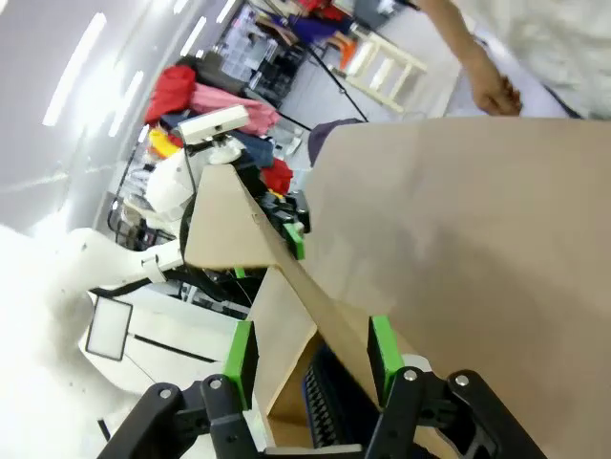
Prompt: What's the range from the camera to the point at x=329, y=421? Report lengths in centimeters.
Response: ~27.0cm

Prompt: Which of these two is further from the camera: the point at x=81, y=28, the point at x=159, y=118?
Response: the point at x=81, y=28

Prompt: Estimate the camera's range to the point at x=326, y=163. Report lengths in centimeters.
Response: ~76.7cm

